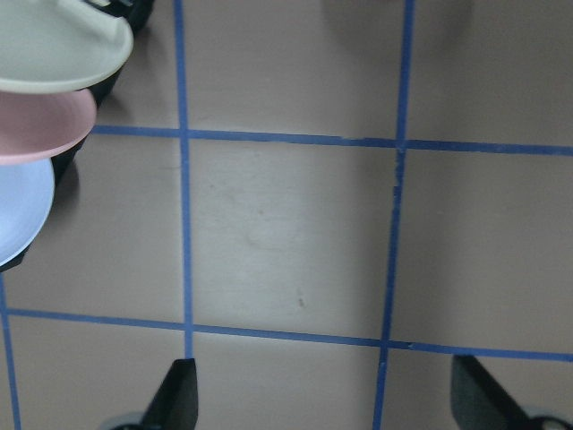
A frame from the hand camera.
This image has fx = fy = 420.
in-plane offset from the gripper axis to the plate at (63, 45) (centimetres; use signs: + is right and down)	[-23, -19]
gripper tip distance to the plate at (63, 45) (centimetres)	39
